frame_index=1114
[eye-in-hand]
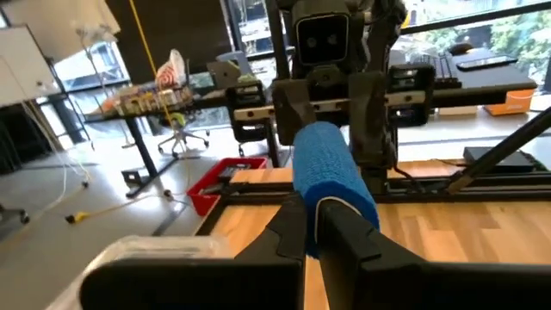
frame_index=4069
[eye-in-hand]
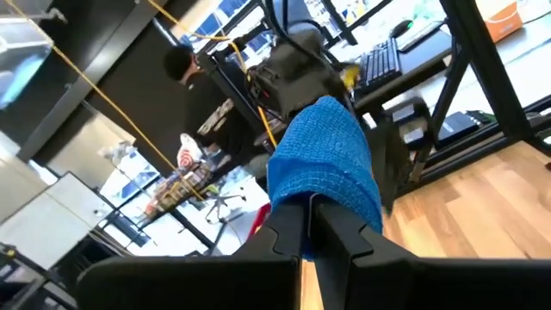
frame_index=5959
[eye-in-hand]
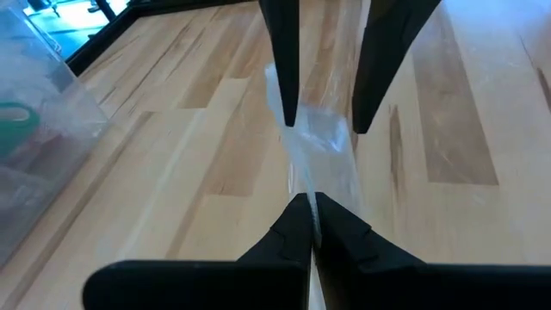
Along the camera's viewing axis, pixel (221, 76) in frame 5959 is 1 ft out.
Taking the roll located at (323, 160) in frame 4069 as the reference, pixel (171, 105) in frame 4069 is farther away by 11 ft.
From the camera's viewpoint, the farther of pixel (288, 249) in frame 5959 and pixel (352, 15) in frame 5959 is pixel (352, 15) in frame 5959.
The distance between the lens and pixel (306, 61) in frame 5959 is 1 ft.
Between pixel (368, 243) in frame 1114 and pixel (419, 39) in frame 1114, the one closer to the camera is pixel (368, 243) in frame 1114.
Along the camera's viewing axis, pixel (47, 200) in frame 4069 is 12 ft out.
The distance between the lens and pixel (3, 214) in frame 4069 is 12 ft.
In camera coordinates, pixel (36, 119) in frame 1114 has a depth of 12 ft.
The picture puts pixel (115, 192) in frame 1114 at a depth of 9 ft.
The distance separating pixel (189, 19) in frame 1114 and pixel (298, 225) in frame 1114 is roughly 11 ft.
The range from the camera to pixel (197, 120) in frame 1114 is 12 ft.
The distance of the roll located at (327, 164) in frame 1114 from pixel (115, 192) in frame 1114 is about 11 ft.
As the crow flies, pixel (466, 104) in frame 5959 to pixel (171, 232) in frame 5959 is 1 ft.
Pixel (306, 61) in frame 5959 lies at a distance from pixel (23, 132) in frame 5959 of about 1 ft.
